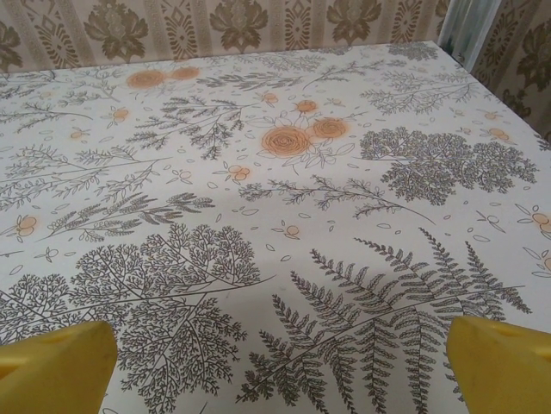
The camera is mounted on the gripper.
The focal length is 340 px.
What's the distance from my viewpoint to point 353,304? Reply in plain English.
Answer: Measured from the camera, point 353,304 is 180 mm away.
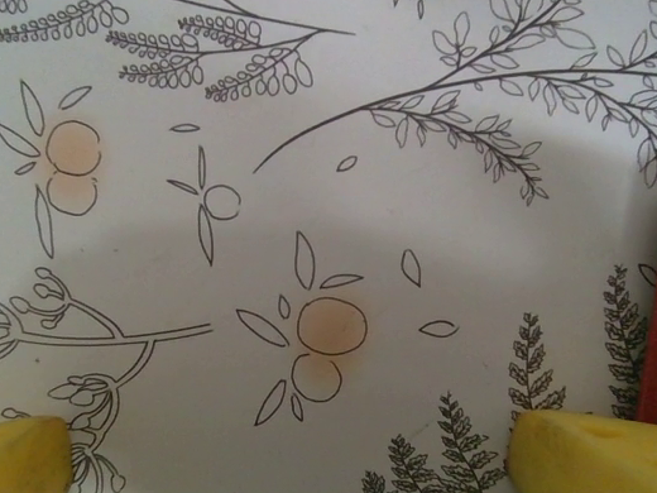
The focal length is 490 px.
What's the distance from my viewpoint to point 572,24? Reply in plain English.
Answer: Measured from the camera, point 572,24 is 89 mm away.
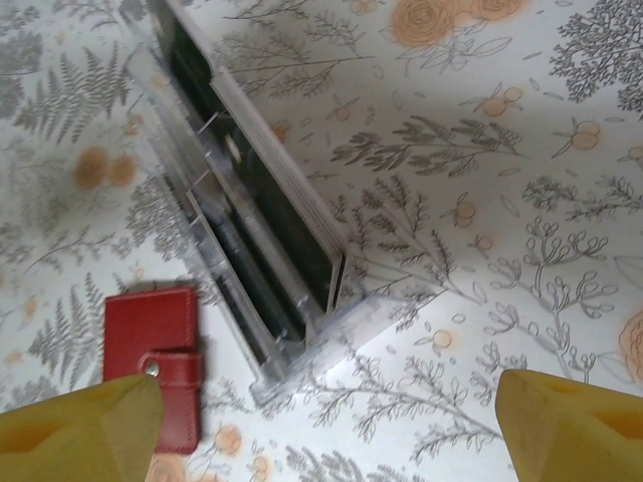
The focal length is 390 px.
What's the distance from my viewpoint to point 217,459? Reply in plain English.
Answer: Measured from the camera, point 217,459 is 241 mm away.
